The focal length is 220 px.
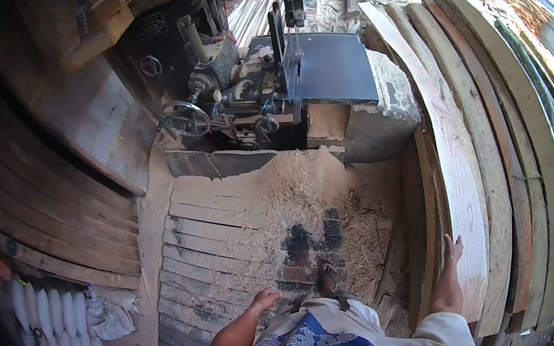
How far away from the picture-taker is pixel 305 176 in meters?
1.487

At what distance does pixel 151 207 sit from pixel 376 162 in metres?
1.980

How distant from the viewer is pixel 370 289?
1.227 metres

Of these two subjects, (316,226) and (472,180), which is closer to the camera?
(472,180)

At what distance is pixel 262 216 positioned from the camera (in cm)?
156.2

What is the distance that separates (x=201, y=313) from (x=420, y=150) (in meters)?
1.863

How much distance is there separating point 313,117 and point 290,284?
3.700ft

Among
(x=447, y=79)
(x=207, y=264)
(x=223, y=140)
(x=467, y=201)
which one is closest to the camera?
(x=467, y=201)

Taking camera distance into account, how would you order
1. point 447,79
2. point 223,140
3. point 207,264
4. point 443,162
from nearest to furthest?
point 443,162
point 447,79
point 207,264
point 223,140

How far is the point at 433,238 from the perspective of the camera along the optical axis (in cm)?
75.7

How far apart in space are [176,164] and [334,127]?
1303 millimetres

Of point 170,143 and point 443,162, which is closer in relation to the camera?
point 443,162

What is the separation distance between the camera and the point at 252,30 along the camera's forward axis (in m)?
2.740

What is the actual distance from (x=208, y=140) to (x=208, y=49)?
892mm

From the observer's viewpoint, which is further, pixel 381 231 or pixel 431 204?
pixel 381 231

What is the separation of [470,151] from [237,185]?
164.5 centimetres

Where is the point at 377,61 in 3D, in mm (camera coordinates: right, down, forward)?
(660, -738, 1182)

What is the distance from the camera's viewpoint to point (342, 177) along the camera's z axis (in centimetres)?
149.7

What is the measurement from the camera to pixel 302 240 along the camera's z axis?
4.847ft

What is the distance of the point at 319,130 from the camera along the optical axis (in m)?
1.317

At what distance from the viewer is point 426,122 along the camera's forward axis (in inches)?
38.22

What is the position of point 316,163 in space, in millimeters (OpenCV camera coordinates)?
(260, -62, 1425)

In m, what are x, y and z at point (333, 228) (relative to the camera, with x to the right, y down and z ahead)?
(0.392, 0.395, 1.463)
